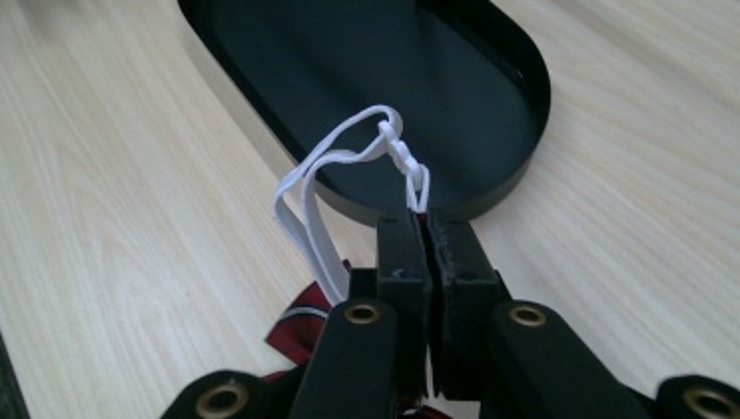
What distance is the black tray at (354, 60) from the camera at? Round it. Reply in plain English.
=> Looking through the camera, the black tray at (354, 60) is about 12 inches away.
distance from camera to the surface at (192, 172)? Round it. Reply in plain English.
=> Looking through the camera, the surface at (192, 172) is about 11 inches away.
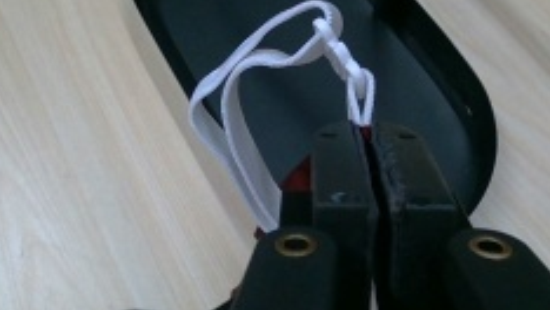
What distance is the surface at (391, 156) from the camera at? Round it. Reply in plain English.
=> Looking through the camera, the surface at (391, 156) is about 4 inches away.
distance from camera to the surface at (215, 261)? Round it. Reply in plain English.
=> Looking through the camera, the surface at (215, 261) is about 12 inches away.
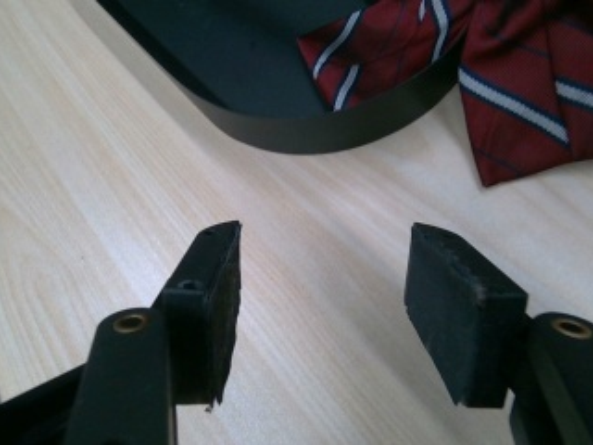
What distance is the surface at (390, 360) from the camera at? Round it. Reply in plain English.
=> Looking through the camera, the surface at (390, 360) is about 6 inches away.
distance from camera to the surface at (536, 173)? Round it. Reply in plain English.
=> Looking through the camera, the surface at (536, 173) is about 6 inches away.
